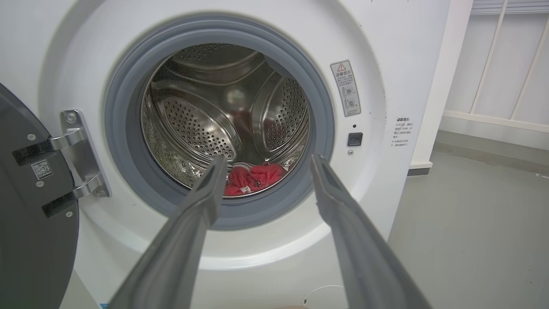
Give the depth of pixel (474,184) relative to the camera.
That's 1.03 m.
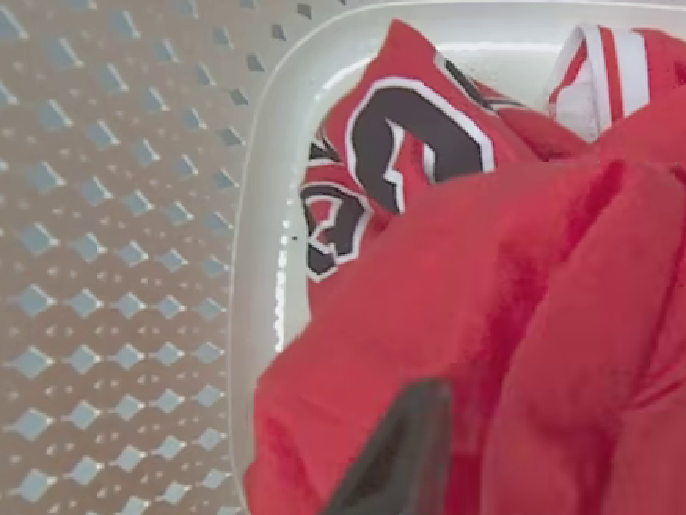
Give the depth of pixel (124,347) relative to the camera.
That's 0.20 m.
